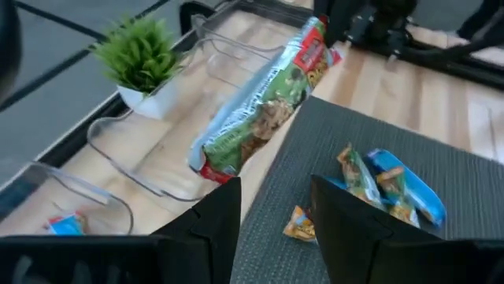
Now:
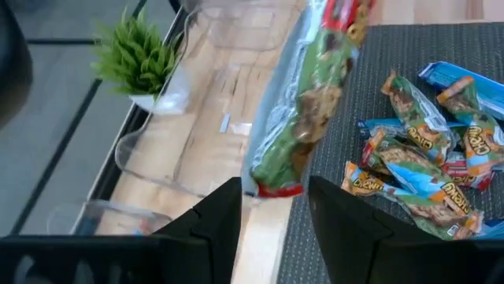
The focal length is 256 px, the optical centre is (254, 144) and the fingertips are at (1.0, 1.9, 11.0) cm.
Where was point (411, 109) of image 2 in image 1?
[357, 178]
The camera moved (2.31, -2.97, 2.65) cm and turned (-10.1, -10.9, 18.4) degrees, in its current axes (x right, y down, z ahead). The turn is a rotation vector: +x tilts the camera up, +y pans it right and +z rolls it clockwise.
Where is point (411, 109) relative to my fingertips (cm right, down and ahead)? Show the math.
Same point in image 1: (357, 178)
Lens distortion: small
With the camera's turn undone = (357, 178) rotated by (10.1, 10.9, -18.4) degrees = (418, 88)
Shift in y = 88 - 109 = -21 px
Pixels from centre = 88 - 144 = -56 px
Depth = (focal length · move down - pixels from centre · move ahead) / shift = (256 · (-2.97) - (-56) · 2.65) / (-21) = (-760.32 - (-148.4)) / (-21) = -611.92 / (-21) = 29.1 cm
Right of the camera ≈ 18.1 cm
Down from the camera ≈ -4.1 cm
Offset = (right, down, depth) - fingertips = (18.1, -4.1, 29.1) - (1.0, 1.9, 11.0) = (17.1, -6.0, 18.1) cm
If I closed now, would that point be between the fingertips? no
